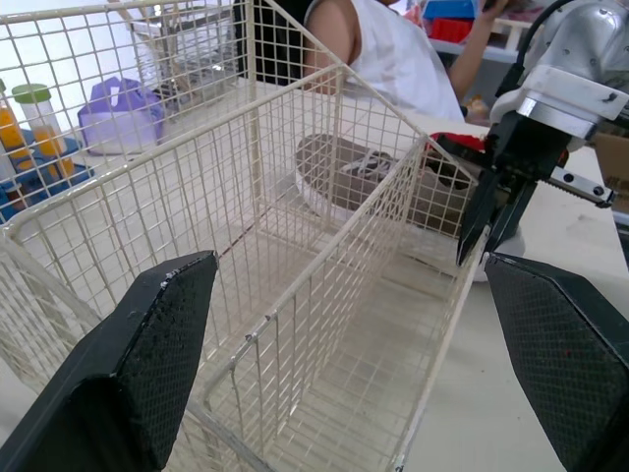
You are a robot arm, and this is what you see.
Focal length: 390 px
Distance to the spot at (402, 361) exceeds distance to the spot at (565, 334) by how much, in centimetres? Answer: 23.4cm.
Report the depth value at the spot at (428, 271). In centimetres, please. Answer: 37.4cm.
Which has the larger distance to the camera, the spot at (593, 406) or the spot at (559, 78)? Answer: The spot at (559, 78).
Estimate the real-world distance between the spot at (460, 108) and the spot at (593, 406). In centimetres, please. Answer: 114.9cm.
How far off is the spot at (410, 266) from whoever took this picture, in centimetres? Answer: 37.7cm.
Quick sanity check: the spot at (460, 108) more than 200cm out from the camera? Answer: No.
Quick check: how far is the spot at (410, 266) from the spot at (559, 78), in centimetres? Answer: 20.5cm.
